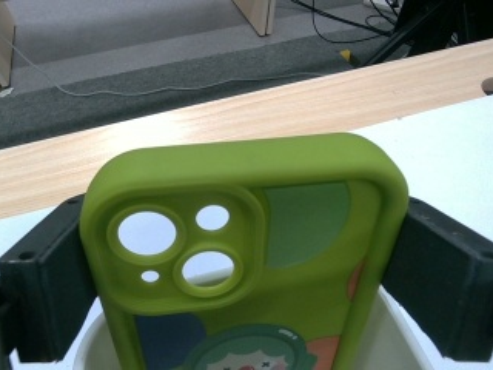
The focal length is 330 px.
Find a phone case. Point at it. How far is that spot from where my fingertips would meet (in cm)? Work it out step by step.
Where the fingertips would meet: pixel (242, 204), depth: about 11.2 cm
Phone case: pixel (241, 230), depth: about 6.7 cm
Ahead = object depth - fingertip depth = 6.7 - 11.2 = -4.5 cm
Right of the fingertips: about -0.5 cm
Down from the fingertips: about 0.3 cm
Total distance = sqrt(ahead^2 + right^2 + down^2) = sqrt((-4.5)^2 + (-0.5)^2 + 0.3^2) = 4.5 cm
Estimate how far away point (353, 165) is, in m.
0.063
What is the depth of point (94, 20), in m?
1.734
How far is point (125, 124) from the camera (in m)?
0.323
